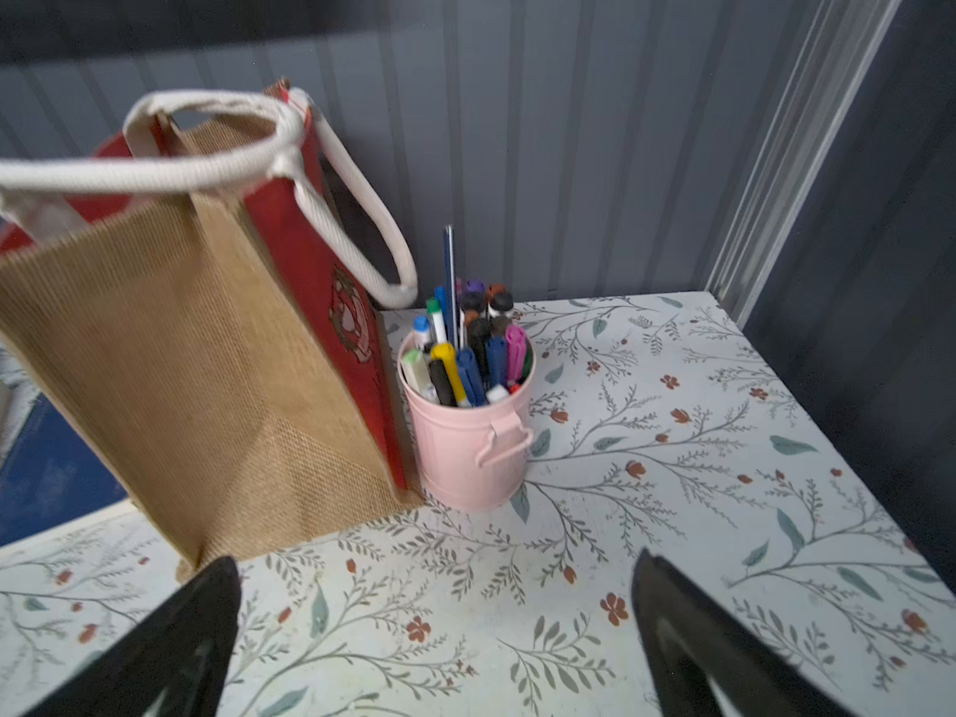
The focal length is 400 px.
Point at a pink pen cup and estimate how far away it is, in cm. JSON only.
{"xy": [471, 444], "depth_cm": 25.8}
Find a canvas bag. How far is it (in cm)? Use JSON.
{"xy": [169, 282], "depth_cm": 20.1}
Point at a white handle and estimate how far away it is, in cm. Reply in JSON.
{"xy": [25, 187], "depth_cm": 17.8}
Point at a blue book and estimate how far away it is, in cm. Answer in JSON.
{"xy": [53, 484], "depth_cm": 34.3}
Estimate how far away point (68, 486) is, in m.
0.340
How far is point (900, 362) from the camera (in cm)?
30.4
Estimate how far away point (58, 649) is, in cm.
26.5
